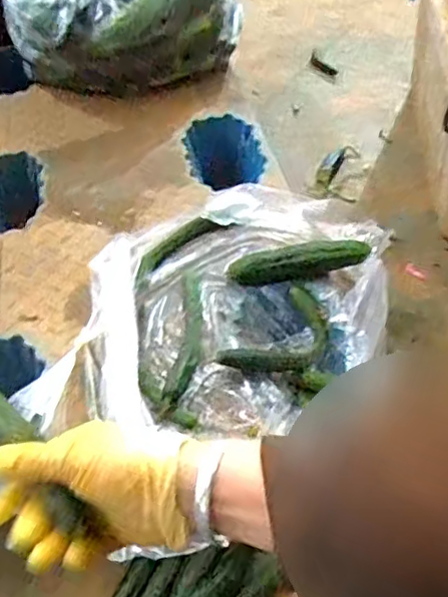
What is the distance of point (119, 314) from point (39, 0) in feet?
2.222

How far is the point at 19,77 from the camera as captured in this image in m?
1.253

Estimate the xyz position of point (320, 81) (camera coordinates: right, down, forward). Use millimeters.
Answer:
(239, -539, 1446)

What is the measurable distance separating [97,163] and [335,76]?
72.8cm

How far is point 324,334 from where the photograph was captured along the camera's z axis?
32.37 inches

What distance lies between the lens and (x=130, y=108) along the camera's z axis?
115.8 centimetres

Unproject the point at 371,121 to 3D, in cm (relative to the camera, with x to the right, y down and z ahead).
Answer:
(33.6, -40.4, 133.5)

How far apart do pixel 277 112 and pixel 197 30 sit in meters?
0.292

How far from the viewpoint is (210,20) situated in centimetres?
113.6

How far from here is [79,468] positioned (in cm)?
34.5

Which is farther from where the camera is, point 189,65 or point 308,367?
point 189,65

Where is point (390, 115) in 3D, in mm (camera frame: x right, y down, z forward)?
(379, -418, 1333)

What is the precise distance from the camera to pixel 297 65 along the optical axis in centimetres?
146.6

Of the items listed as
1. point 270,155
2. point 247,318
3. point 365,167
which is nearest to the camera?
point 247,318

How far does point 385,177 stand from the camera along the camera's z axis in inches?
44.49

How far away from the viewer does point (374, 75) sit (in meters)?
1.424

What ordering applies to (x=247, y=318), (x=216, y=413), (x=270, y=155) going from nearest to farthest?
(x=216, y=413), (x=247, y=318), (x=270, y=155)

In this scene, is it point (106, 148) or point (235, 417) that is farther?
point (106, 148)

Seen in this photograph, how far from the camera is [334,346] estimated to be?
80.2 cm

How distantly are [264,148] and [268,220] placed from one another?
0.204m

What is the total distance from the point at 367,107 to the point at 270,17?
0.434m

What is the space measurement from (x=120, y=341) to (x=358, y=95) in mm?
958

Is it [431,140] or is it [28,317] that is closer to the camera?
[28,317]
